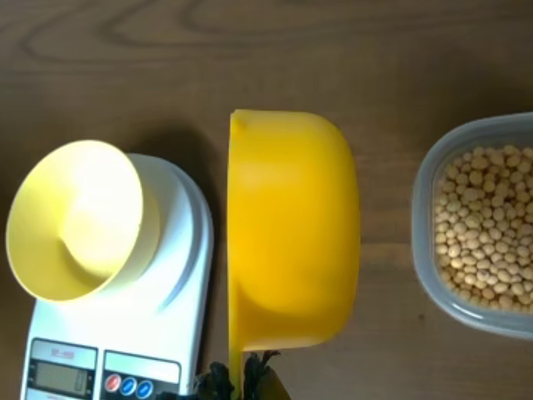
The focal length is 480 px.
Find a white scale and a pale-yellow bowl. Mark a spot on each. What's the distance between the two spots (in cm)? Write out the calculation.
White scale: pixel (112, 346), depth ~ 36.9 cm
Pale-yellow bowl: pixel (83, 228), depth ~ 38.7 cm
Difference across the image ~ 9.5 cm
Depth difference = 38.7 - 36.9 = 1.8 cm
Total distance = sqrt(difference across the image**2 + depth difference**2) = sqrt(9.5**2 + 1.8**2) = 9.7 cm
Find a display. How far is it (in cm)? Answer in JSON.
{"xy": [56, 378], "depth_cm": 38.4}
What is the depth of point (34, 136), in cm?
49.2
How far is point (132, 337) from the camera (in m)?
0.364
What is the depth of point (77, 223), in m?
0.390
